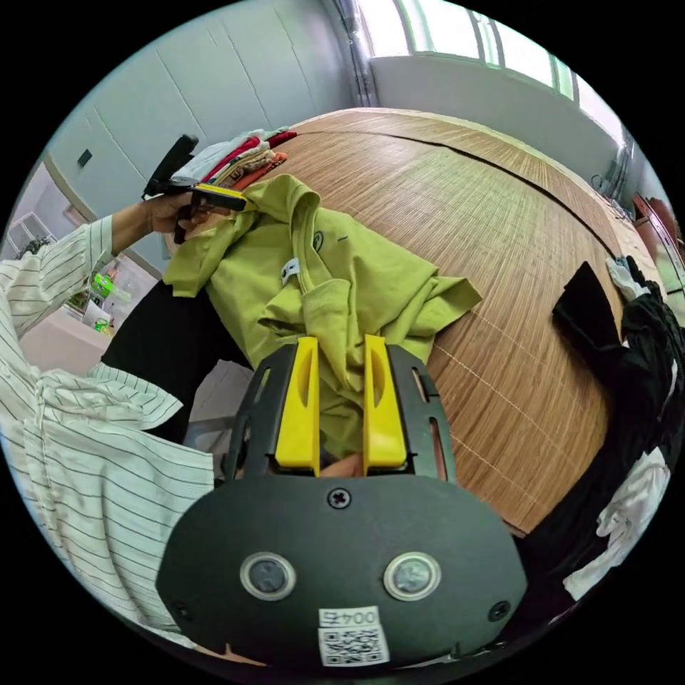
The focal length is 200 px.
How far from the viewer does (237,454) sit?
0.197ft

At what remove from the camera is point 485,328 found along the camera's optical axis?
0.634 feet

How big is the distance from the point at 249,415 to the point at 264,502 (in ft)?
0.125

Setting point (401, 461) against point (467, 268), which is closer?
point (401, 461)

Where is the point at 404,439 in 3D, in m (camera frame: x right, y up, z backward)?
(0.023, -0.033, -0.067)

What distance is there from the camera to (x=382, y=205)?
0.945ft

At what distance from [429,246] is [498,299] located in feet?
0.384

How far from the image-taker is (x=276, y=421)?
0.072 m

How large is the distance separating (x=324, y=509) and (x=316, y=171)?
61.0 cm

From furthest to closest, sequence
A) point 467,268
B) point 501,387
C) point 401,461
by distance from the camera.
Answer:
point 467,268
point 501,387
point 401,461

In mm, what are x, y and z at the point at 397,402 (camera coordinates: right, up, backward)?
(23, -23, -80)

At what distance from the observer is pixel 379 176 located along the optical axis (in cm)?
33.2

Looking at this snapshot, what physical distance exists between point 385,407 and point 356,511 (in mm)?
43

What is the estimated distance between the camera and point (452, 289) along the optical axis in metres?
0.197

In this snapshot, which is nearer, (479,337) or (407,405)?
(407,405)

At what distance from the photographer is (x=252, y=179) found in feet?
1.458

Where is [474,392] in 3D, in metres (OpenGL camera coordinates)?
(0.134, -0.045, -0.175)

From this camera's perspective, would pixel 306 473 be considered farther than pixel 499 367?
No

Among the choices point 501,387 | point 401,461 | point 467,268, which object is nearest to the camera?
point 401,461

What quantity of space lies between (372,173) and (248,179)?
39.1 cm

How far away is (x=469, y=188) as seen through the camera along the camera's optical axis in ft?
0.945

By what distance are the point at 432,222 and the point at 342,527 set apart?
35.6cm

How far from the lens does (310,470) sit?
61 mm
